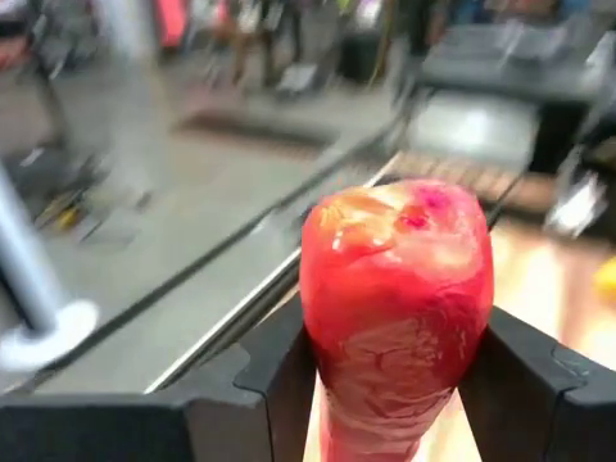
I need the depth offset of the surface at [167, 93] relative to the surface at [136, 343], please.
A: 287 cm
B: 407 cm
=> A
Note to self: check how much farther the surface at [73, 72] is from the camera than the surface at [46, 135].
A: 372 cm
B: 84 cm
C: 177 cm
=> C
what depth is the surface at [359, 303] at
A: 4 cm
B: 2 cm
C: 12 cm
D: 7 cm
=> D
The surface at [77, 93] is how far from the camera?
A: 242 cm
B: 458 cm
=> B
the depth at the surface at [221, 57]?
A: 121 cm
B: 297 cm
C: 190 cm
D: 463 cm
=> D
